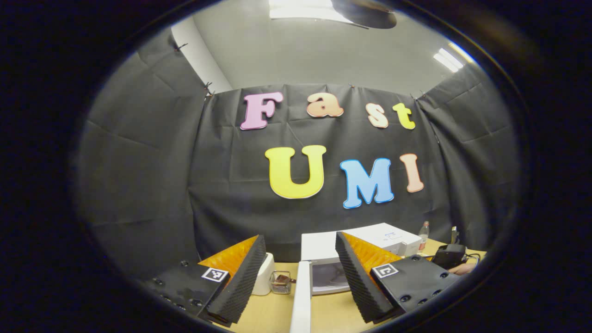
Of the spot at [212, 142] and the spot at [244, 92], the more remote from the camera is the spot at [244, 92].
In camera coordinates, the spot at [411, 169] has a depth of 0.814 m.
From the viewpoint of this photo, the spot at [185, 146] is 0.718 m away.
The spot at [381, 174] appears at a camera distance of 0.822 m.
